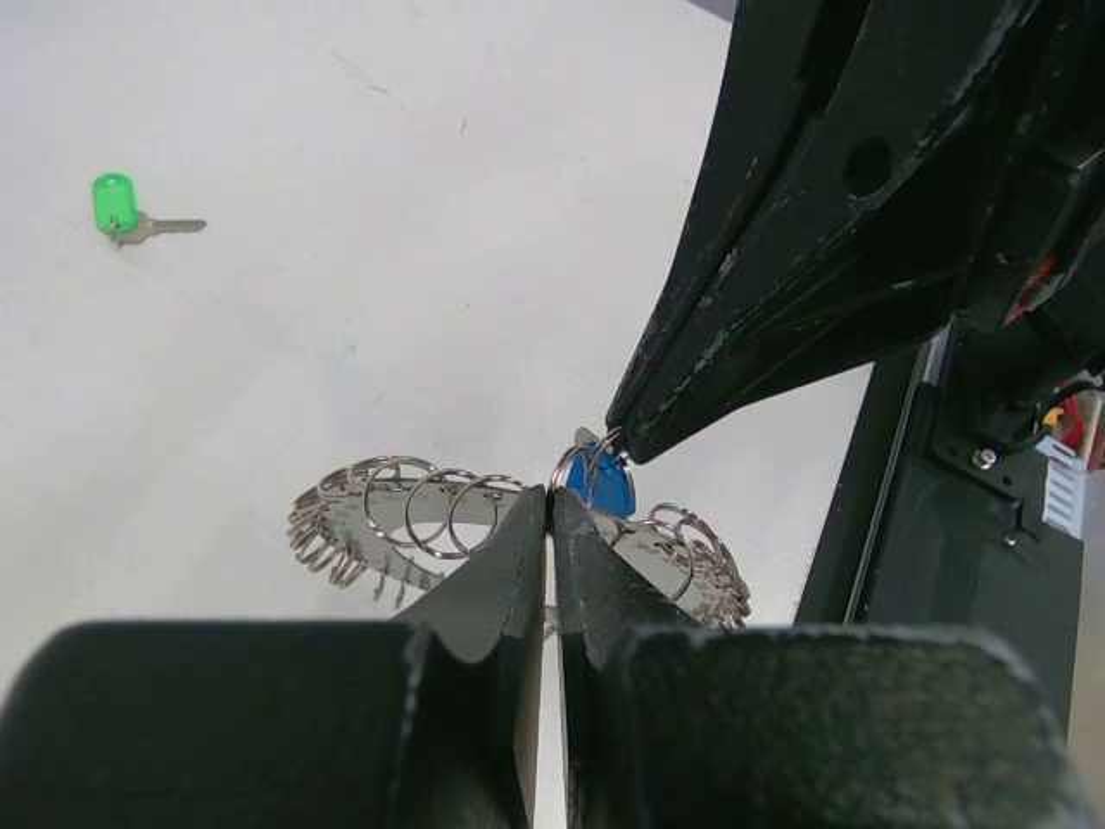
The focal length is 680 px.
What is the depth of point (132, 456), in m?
0.349
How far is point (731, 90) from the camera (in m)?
0.126
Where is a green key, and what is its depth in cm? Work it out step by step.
Location: (113, 190)
Edge pixels: (93, 207), (135, 199)
Apparent size = √((135 − 93)² + (207 − 199)²) = 43 px
Real size ≈ 2.4 cm
Distance = focal length × real size ÷ apparent size = 680 × 2.4 ÷ 43 = 38.0 cm
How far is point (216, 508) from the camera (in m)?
0.346
